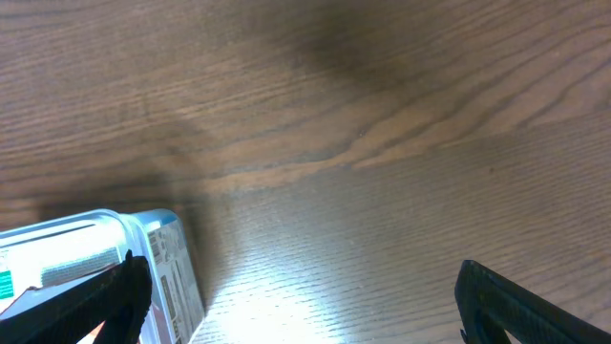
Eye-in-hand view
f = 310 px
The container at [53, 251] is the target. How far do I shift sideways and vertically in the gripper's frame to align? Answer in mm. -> Left by 177 mm and down by 72 mm
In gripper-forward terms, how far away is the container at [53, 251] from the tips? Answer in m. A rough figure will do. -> 0.10 m
